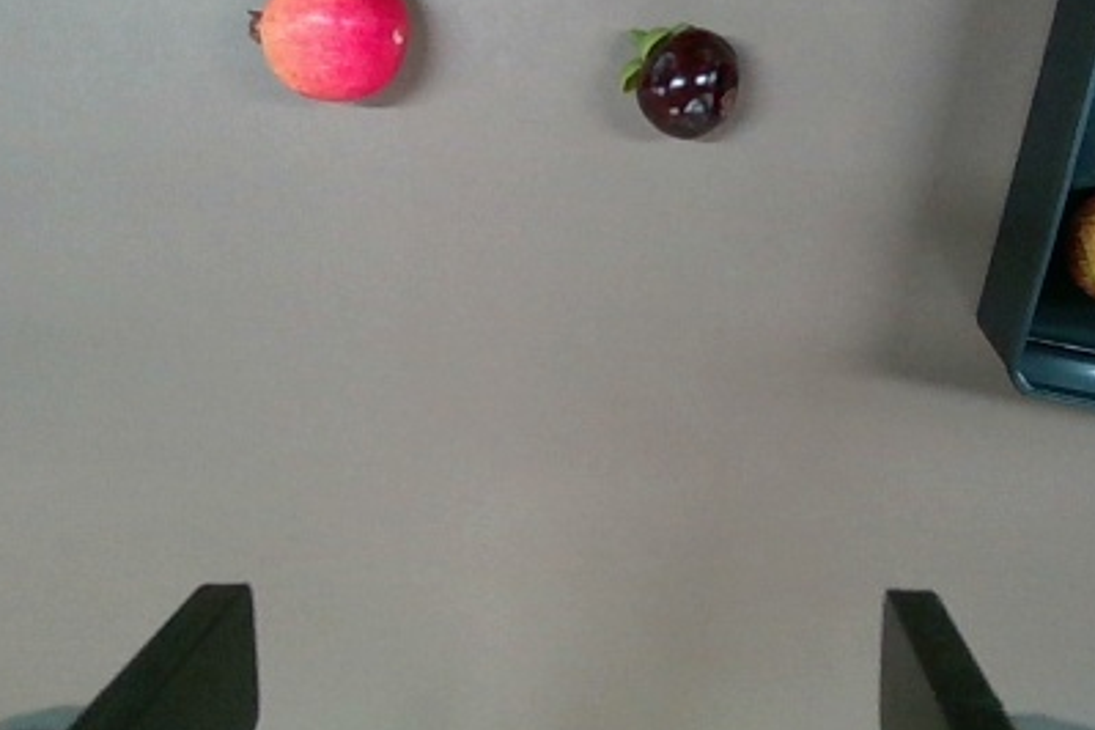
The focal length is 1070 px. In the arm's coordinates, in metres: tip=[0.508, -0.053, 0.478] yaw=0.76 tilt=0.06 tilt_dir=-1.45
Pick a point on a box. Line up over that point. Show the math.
Box: at (1033, 262)
Spot straight below the gripper: (648, 235)
Error right in the picture ~ 0.201 m
Error up in the picture ~ -0.005 m
Picture right, in the arm's axes = (cos(yaw), sin(yaw)) = (cos(0.76), sin(0.76)) = (0.725, 0.689)
Picture up, in the arm's axes = (-sin(yaw), cos(yaw)) = (-0.689, 0.725)
Move = error right * picture right + error up * picture up = 0.201 * (0.725, 0.689) + (-0.005) * (-0.689, 0.725) = (0.149, 0.135) m
New position = tip + move = (0.508, -0.053) + (0.149, 0.135) = (0.657, 0.082) m
Distance to move = sqrt(0.149**2 + 0.135**2) = 0.201 m
Already lined up (within 0.02 m)? 0.201 >= 0.02, so no
